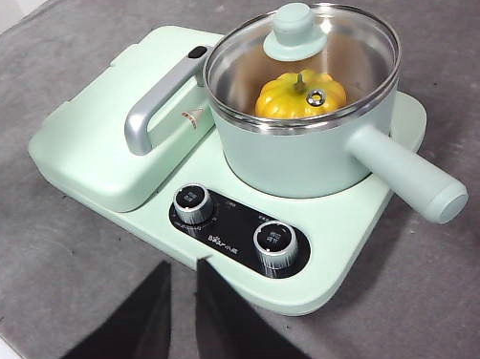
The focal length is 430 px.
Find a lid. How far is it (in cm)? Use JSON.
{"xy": [340, 41], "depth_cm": 37.8}
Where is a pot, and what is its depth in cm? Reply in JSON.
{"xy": [306, 158], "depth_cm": 33.6}
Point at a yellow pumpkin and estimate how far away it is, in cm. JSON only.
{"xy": [306, 94], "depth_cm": 35.8}
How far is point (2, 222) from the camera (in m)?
0.530
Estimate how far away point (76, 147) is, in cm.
44.6
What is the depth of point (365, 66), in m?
0.363
